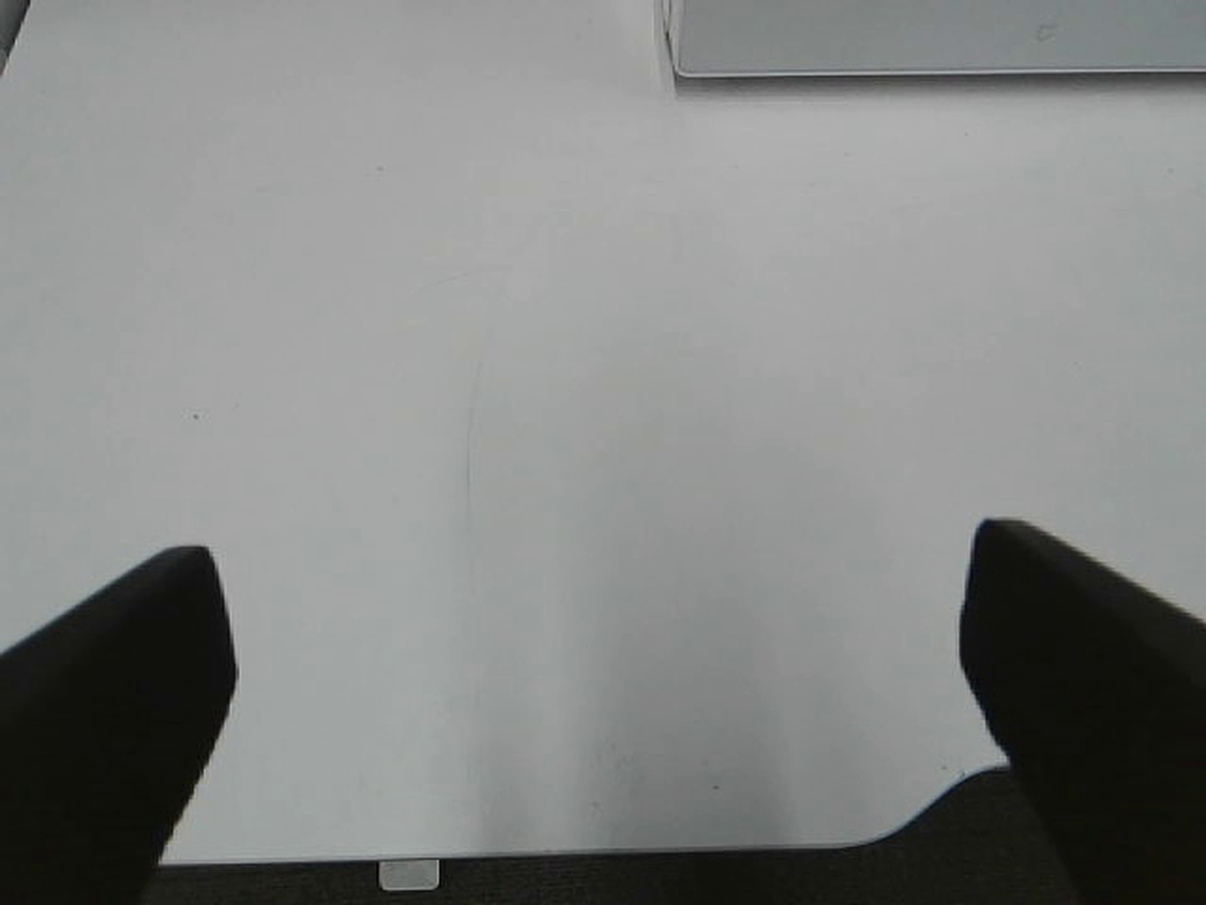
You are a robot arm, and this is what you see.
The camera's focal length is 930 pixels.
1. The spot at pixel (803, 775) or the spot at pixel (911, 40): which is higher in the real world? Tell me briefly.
The spot at pixel (911, 40) is higher.
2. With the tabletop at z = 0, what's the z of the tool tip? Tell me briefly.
The tips are 21.7 cm up.
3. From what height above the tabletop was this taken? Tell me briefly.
It's 33.8 cm up.
